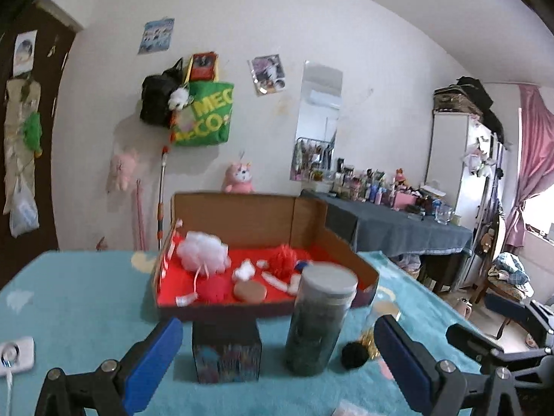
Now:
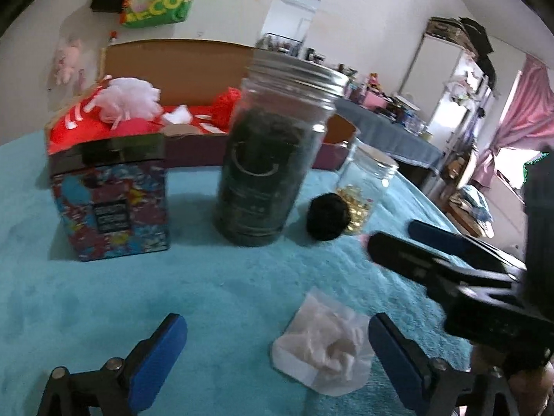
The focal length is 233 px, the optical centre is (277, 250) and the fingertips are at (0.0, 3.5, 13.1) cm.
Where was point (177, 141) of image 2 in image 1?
[254, 307]
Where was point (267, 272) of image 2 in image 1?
[317, 392]
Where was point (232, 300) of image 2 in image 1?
[296, 407]
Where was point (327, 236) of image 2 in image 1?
[356, 366]
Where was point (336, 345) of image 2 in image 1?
out of view
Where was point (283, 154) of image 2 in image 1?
[324, 333]
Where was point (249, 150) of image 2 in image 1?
[304, 331]
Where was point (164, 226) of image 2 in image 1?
[258, 370]
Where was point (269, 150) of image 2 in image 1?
[317, 335]
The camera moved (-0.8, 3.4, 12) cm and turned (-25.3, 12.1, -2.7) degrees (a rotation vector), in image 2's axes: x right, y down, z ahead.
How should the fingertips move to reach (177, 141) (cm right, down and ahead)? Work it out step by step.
In image 1: (254, 307)
Lens distortion: too large to triangulate
Estimated depth ≈ 17.9 cm
Right of the camera ≈ -9.0 cm
Down from the camera ≈ -9.8 cm
From the fingertips = (right, down, depth) − fingertips = (-9.0, -9.8, 17.9) − (0.0, 3.5, 13.1) = (-9.0, -13.3, 4.8) cm
Would closing now pinch that exact spot? no
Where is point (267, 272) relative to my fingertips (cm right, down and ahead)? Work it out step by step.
In image 1: (317, 392)
Lens distortion: too large to triangulate
Estimated depth ≈ 15.5 cm
Right of the camera = (x − centre x) × depth / focal length = (267 − 277) × 15.5 / 233 = -0.7 cm
Down from the camera = (y − centre y) × depth / focal length = (272 − 250) × 15.5 / 233 = 1.5 cm
From the fingertips = (right, down, depth) − fingertips = (-0.7, 1.5, 15.5) − (0.0, 3.5, 13.1) = (-0.7, -2.0, 2.4) cm
Would closing now pinch that exact spot? no
